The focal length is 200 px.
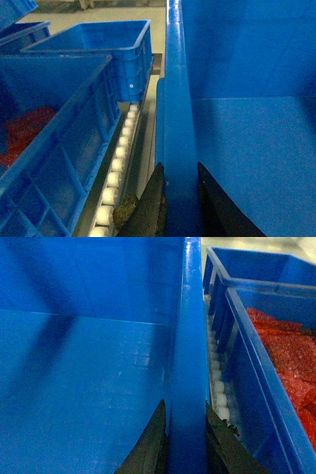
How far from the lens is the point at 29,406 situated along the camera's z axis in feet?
0.823

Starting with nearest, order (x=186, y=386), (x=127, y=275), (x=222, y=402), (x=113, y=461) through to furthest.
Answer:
(x=186, y=386) < (x=113, y=461) < (x=127, y=275) < (x=222, y=402)

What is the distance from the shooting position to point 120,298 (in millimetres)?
304

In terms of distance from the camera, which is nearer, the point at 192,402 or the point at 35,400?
the point at 192,402

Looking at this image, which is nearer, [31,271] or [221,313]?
[31,271]

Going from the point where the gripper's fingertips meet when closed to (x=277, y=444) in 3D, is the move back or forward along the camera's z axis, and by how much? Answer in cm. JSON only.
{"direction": "forward", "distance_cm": 9.2}

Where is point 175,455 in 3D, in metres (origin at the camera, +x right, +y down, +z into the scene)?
(0.005, 0.037, 0.075)

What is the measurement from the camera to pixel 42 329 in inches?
12.77

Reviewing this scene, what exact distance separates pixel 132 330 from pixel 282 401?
230 millimetres

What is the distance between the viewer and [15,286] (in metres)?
0.309

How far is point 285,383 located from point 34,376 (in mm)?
392

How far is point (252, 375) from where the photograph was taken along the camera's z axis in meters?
0.279

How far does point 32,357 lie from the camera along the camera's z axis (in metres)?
0.296

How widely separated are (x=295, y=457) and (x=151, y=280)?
0.814 feet

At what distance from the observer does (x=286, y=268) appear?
2.560ft

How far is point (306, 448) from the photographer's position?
163 millimetres

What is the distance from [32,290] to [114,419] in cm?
24.0

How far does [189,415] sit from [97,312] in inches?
11.38

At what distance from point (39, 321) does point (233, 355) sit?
346mm

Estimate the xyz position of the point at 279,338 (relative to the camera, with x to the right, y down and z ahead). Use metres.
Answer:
(0.259, -0.047, 0.429)

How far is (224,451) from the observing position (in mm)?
67

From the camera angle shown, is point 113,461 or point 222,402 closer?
point 113,461

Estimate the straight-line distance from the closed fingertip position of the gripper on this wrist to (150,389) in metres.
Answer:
0.169

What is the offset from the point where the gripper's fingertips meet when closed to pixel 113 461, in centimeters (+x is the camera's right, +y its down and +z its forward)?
(-6.0, 8.7, 11.2)

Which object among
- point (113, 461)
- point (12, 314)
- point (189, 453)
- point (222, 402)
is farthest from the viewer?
point (222, 402)

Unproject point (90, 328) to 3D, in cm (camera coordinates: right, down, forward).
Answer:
(-11.4, -5.1, 32.6)

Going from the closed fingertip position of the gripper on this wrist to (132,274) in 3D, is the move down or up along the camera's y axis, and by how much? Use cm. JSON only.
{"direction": "up", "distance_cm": 13.7}
